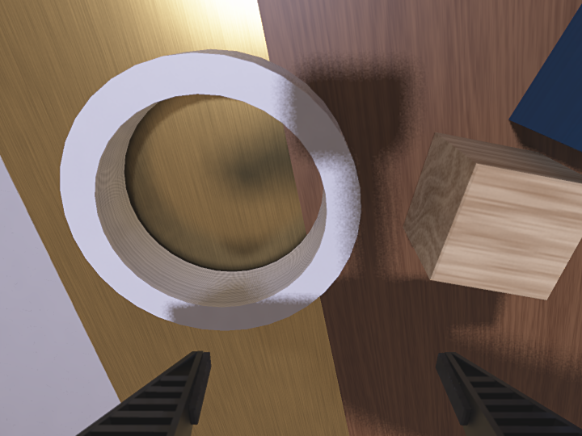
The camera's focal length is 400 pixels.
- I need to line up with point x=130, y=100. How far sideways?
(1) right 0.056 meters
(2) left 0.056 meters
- (2)
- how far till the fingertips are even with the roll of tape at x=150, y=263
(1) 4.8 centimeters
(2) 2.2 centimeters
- (1)
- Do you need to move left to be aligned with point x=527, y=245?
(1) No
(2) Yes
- (1)
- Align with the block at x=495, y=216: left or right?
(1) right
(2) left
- (1)
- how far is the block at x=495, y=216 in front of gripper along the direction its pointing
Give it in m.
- 0.020 meters
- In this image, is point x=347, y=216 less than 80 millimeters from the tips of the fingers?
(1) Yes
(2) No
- (1)
